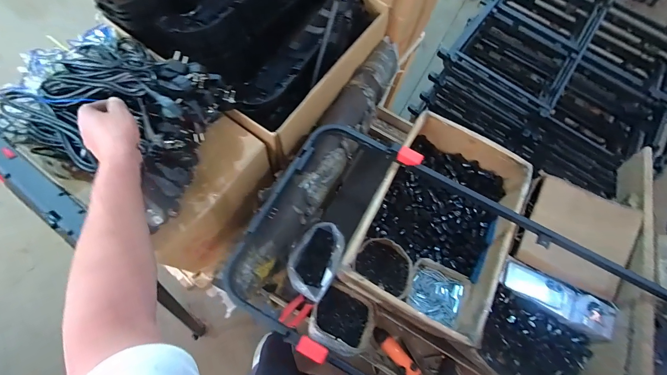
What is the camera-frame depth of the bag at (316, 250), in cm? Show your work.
Opposite edges: (336, 225), (297, 291)
Physical span across the view: about 20.6 cm
Apparent span = sqrt((336 - 297)^2 + (291 - 225)^2) = 77 px
Focal length: about 300 px
Depth = focal length * physical span / apparent span = 300 * 20.6 / 77 = 80.3 cm
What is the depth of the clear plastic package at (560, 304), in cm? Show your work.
Opposite edges: (503, 276), (614, 327)
Physical span across the view: about 31.9 cm
Apparent span = sqrt((614 - 503)^2 + (327 - 276)^2) = 122 px
Depth = focal length * physical span / apparent span = 300 * 31.9 / 122 = 78.4 cm
